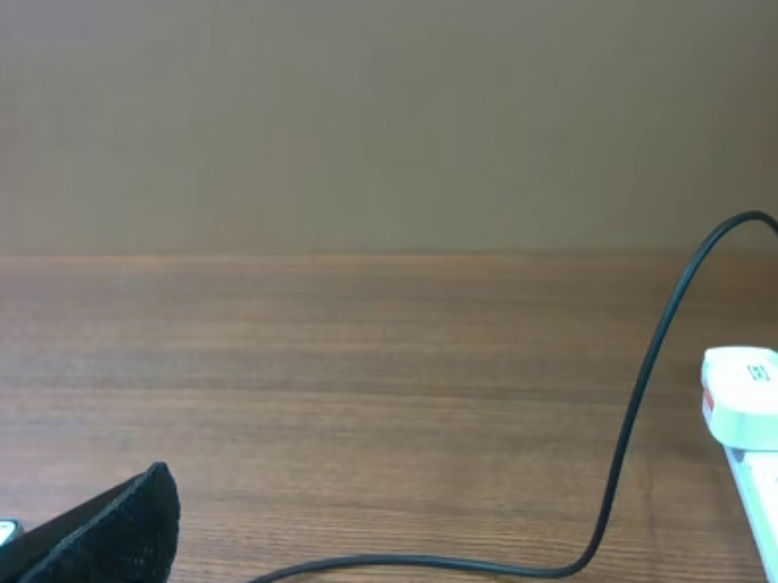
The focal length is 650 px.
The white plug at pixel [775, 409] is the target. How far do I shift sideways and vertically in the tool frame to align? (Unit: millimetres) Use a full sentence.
To center the white plug at pixel [775, 409] on the tool axis, the gripper moves 141 mm to the right and 124 mm down.
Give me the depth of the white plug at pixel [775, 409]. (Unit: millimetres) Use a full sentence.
In this image, the depth of the white plug at pixel [775, 409] is roughly 319 mm.
